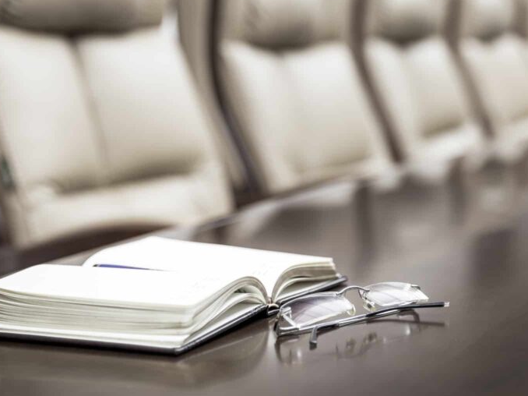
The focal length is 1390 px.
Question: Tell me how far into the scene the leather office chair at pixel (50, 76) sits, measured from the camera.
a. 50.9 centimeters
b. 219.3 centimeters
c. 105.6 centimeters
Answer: b

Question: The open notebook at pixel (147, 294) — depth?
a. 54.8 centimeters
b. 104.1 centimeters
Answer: b

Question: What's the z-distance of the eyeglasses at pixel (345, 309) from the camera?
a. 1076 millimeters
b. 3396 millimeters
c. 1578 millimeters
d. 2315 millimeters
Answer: a

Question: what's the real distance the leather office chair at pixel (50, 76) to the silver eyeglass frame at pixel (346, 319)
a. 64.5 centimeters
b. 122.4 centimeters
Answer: b

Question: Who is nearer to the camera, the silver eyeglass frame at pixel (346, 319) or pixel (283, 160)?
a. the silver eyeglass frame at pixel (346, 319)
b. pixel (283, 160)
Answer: a

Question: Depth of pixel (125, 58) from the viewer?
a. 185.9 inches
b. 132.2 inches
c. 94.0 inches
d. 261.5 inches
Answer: c

